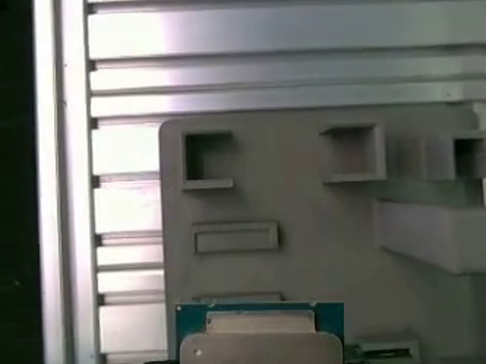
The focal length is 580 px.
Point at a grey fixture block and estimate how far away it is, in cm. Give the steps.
Location: (458, 239)
Edge pixels: (440, 268), (444, 207)
Size in pixels = sqrt((444 - 440)^2 + (268 - 207)^2) = 61 px
Real size ≈ 2.8 cm
Depth = focal length * real size / size in pixels = 580 * 2.8 / 61 = 26.6 cm
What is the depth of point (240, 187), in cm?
39.0
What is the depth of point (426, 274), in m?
0.39
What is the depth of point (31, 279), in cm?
121.1
